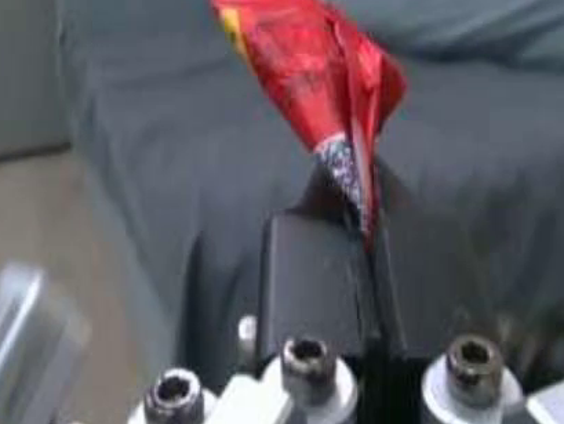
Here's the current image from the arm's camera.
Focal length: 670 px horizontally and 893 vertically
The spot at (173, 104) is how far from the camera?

83.5 cm

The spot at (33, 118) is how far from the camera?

175.8 cm

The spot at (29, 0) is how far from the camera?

168.5 cm

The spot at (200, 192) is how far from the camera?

57.7 cm

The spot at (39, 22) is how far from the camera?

170.8 cm

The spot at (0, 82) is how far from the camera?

170.6 cm

